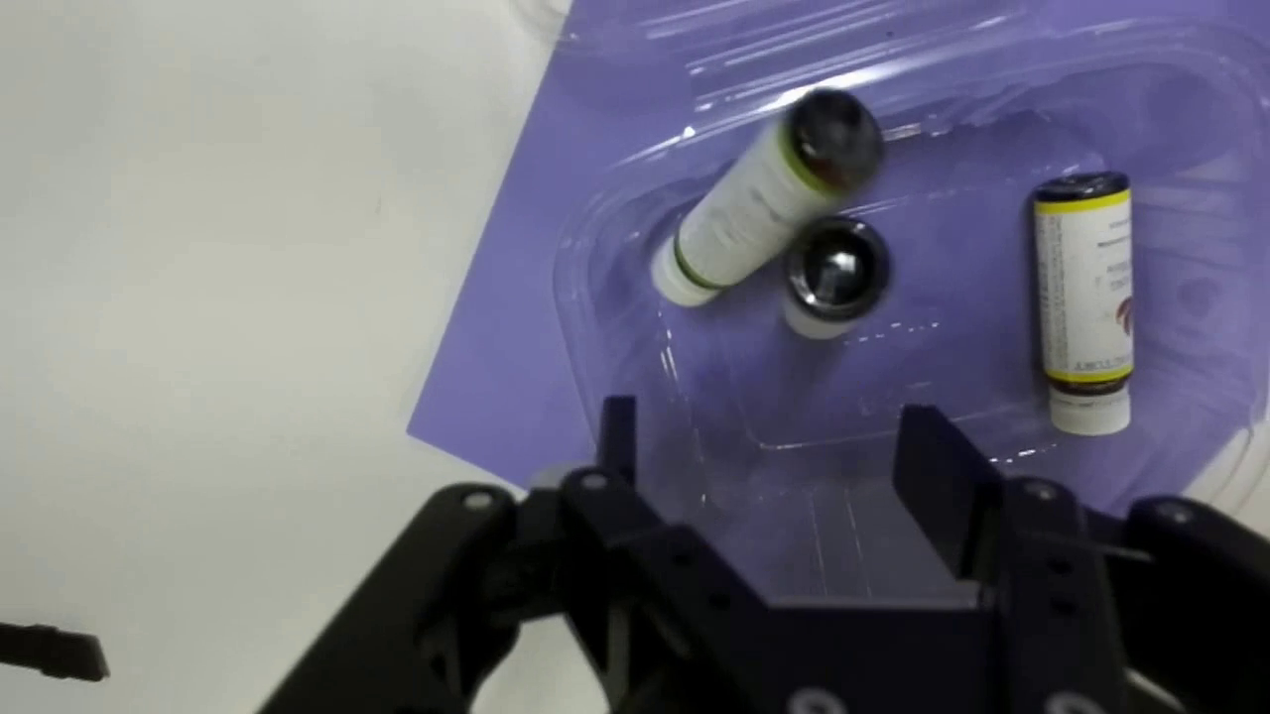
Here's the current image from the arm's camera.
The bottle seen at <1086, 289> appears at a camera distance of 21 cm.
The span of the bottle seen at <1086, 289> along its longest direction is 8 cm.
